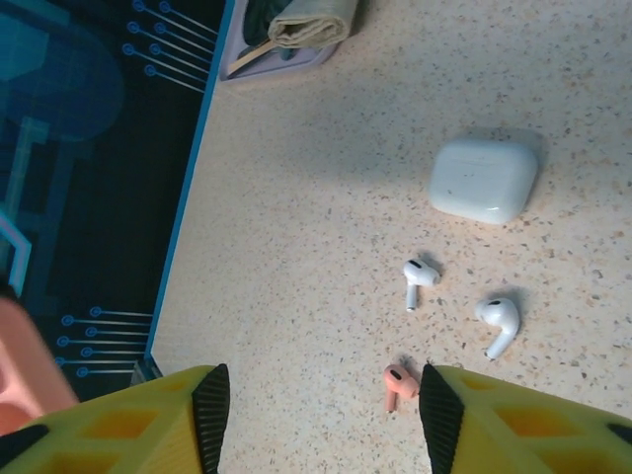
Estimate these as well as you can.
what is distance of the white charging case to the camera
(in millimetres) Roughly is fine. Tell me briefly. Approximately 206 millimetres.
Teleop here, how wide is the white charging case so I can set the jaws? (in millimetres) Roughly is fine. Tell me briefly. Just about 54 millimetres.
